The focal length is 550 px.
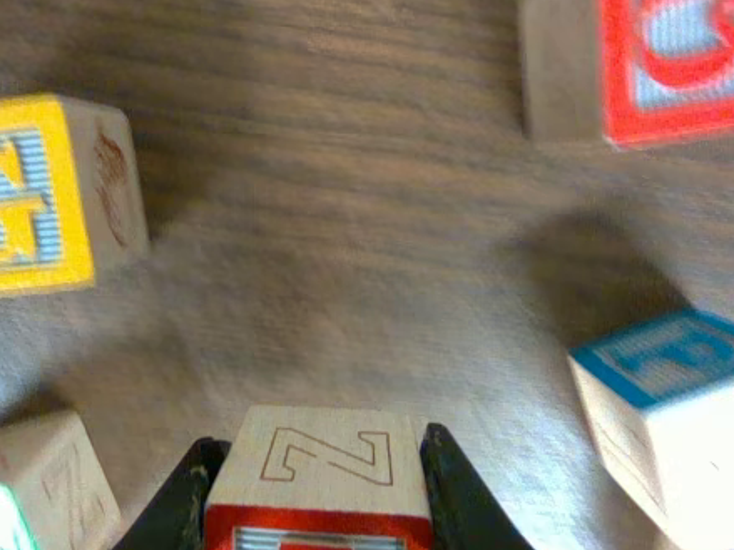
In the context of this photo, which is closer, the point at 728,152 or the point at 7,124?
the point at 7,124

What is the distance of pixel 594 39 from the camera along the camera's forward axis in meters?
0.089

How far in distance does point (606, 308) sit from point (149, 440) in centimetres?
11.2

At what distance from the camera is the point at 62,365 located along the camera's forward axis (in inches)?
4.78

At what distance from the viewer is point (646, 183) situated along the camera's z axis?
125 millimetres

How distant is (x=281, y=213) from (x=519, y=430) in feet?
0.250

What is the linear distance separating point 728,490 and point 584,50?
8.3 centimetres

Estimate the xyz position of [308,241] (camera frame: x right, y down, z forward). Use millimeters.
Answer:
(-13, -7, 121)

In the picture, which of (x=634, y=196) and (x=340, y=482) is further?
(x=634, y=196)

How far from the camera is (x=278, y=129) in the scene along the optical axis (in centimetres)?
11.6

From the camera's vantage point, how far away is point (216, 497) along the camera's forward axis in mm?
73

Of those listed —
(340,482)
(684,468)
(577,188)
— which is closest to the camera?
(340,482)

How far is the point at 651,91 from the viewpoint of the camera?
8.9cm

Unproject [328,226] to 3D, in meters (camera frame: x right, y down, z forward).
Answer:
(-0.009, -0.011, 0.121)

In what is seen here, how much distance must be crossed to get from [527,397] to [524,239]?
3.7 cm

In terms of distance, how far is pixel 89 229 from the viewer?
0.087m

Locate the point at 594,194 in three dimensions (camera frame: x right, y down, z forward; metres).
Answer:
(0.049, -0.018, 0.125)

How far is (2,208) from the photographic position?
8.4 cm

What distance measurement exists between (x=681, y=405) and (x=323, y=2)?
0.103 meters

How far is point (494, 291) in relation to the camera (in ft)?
0.416

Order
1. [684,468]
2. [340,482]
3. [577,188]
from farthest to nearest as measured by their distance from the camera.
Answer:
[577,188]
[684,468]
[340,482]

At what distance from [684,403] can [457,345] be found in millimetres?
45
